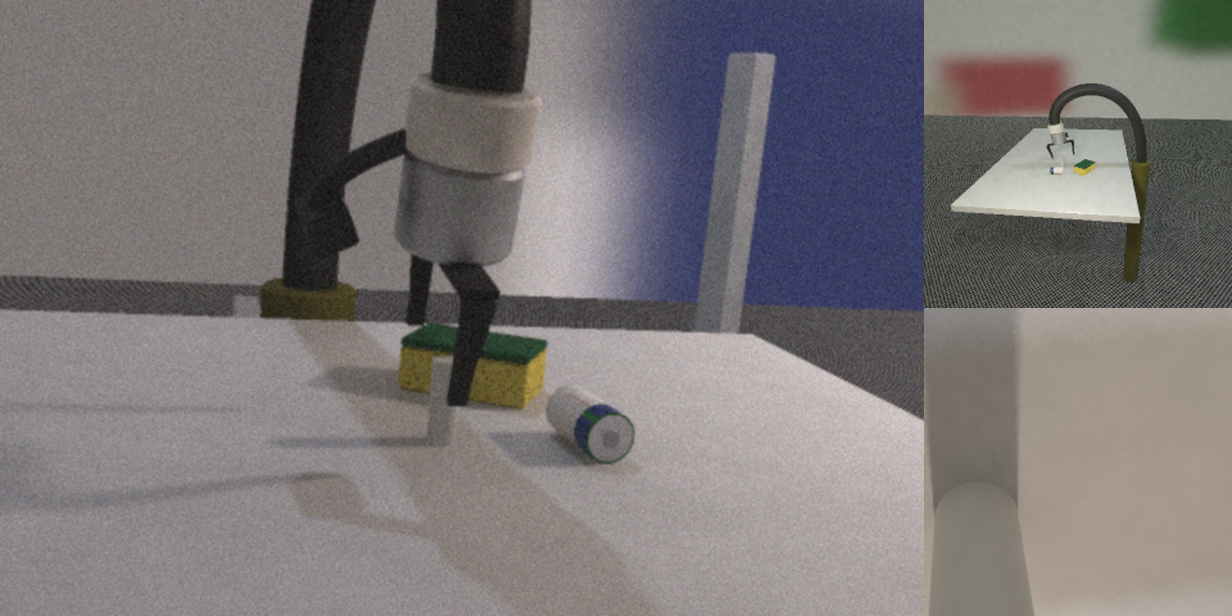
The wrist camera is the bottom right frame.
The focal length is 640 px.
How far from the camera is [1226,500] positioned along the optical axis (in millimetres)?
150

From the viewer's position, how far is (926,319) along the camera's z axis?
0.121 m

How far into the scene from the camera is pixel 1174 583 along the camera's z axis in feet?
0.521

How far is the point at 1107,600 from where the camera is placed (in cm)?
15.8

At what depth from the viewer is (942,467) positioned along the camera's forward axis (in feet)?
0.442

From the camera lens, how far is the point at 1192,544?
0.154m

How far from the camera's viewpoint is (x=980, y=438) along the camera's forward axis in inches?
5.24

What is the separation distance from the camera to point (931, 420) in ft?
0.426

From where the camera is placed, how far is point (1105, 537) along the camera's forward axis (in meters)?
0.149
